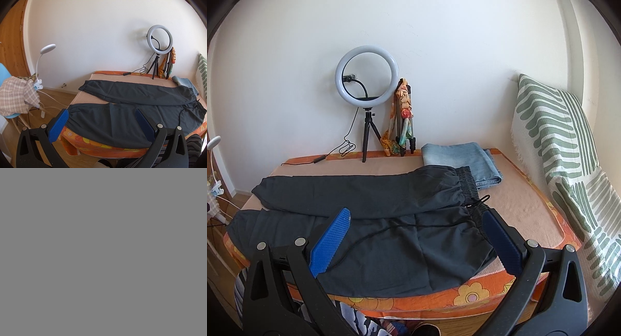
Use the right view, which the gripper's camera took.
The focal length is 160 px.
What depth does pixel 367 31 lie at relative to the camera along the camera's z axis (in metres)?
0.480

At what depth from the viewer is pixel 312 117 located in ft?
2.108

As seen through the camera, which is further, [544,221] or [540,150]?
[540,150]

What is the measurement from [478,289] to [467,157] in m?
0.457

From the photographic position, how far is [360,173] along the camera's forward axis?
0.569 metres

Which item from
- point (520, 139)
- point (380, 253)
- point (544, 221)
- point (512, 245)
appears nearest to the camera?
point (512, 245)

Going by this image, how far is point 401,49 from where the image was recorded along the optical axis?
53.7 cm

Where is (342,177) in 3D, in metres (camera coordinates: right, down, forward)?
(-0.264, 0.053, 0.538)

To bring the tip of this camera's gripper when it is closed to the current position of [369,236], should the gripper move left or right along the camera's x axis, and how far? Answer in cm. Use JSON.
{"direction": "left", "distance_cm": 10.7}

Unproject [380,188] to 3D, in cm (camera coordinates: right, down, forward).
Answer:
(-10.4, 7.7, 48.1)

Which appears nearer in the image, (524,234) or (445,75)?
(524,234)

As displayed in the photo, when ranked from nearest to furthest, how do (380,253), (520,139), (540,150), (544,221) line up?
(380,253) → (544,221) → (540,150) → (520,139)

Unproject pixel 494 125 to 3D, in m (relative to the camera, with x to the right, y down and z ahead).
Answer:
(0.405, -0.192, 0.718)

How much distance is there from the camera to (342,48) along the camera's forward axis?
50.5 cm

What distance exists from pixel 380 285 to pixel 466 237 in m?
0.207

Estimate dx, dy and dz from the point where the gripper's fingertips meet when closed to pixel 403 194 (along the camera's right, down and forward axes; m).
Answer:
(-0.033, 0.053, 0.313)

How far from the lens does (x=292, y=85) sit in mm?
547

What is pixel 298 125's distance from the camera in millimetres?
652

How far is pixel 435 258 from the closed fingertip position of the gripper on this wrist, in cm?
20.2

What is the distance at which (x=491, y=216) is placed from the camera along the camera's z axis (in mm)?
90

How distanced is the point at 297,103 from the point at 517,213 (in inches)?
39.92

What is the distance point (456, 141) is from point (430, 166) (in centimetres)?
30.0

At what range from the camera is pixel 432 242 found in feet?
1.018

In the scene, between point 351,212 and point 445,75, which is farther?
point 445,75

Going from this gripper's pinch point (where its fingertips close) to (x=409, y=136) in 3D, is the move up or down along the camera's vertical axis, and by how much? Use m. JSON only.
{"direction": "up", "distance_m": 0.146}

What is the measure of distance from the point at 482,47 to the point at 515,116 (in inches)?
14.04

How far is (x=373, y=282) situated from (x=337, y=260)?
0.096 meters
